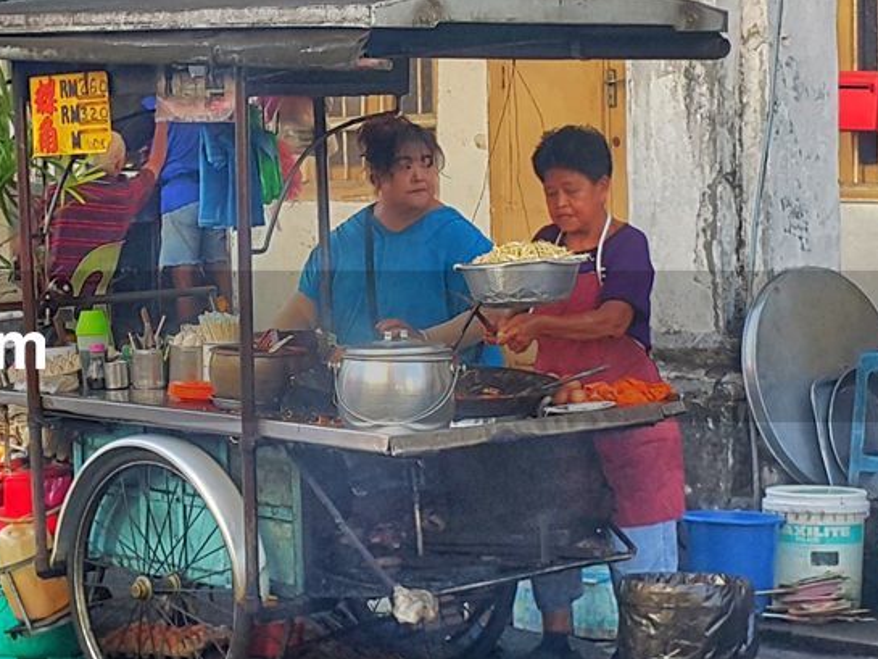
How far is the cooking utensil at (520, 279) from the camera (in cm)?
667.2
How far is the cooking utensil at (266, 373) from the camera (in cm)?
705.9
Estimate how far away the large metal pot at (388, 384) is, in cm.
654.9
